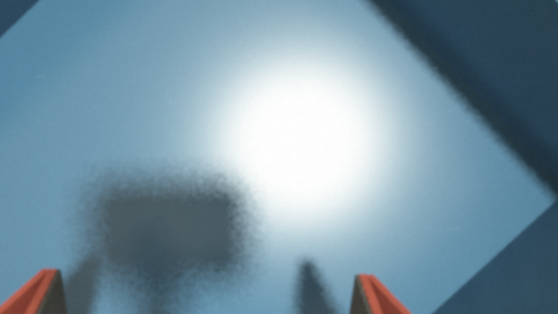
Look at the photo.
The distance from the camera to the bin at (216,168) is 18 cm.
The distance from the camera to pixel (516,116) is 18 cm.
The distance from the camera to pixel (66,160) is 18 cm.
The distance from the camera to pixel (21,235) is 18 cm.
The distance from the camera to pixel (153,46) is 18 cm.
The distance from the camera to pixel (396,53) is 19 cm.
